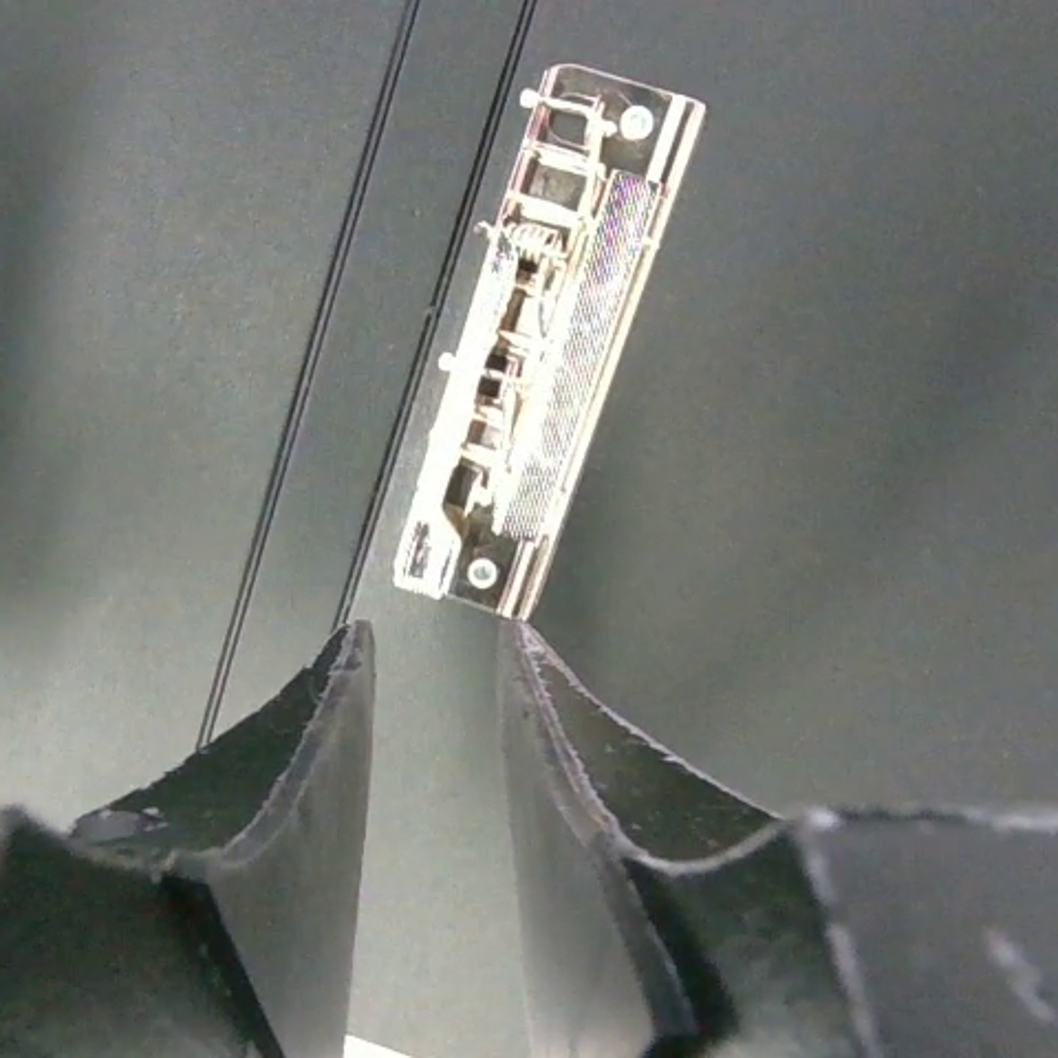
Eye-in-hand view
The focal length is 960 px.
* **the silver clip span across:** 3.0cm
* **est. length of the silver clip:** 10.0cm
